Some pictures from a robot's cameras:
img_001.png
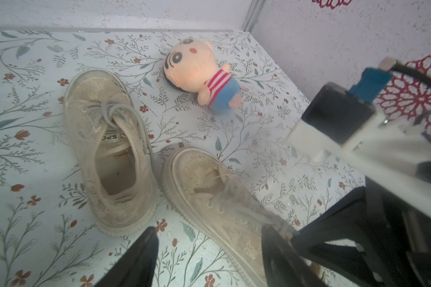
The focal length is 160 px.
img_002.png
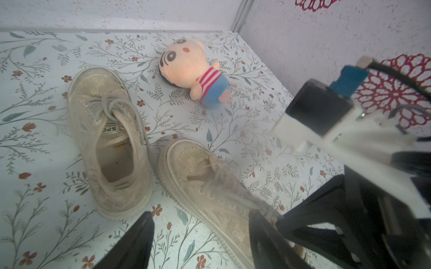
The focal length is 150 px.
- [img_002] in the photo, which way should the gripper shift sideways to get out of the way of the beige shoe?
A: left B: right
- B
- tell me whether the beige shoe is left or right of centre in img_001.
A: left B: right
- A
